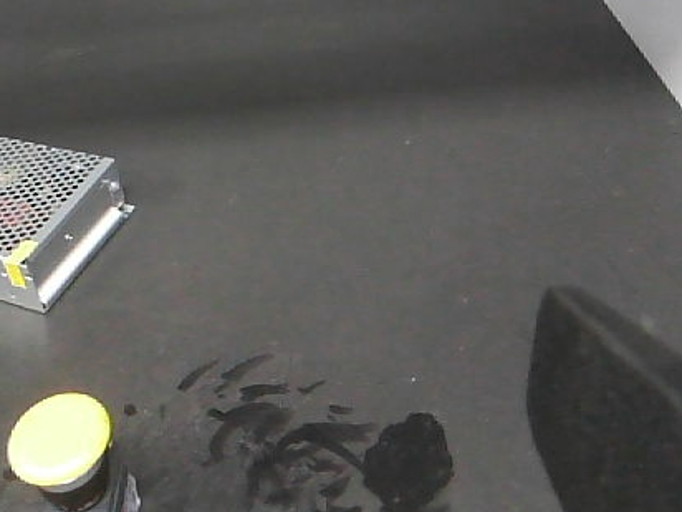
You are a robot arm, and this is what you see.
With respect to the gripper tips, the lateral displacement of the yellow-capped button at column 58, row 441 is 7 cm left.
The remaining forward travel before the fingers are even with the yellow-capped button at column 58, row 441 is 15 cm.
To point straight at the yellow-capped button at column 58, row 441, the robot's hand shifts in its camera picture down.
